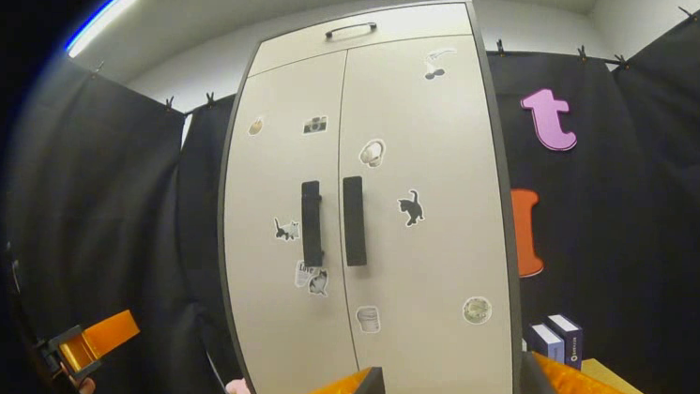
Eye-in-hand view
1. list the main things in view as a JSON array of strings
["cabinet", "cabinet handles", "stickers", "black curtains", "clips", "pink letter", "orange letter", "books or boxes", "ceiling light", "orange gripper parts"]
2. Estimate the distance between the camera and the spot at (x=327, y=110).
Maybe 20.8 inches.
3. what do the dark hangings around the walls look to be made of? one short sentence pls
They look like black fabric.
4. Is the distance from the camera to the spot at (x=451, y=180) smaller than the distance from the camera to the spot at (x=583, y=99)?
yes
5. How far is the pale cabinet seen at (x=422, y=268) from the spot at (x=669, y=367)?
Around 41.8 inches, point to point.
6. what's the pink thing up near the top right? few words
a letter t
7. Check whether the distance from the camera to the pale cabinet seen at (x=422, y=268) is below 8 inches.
no
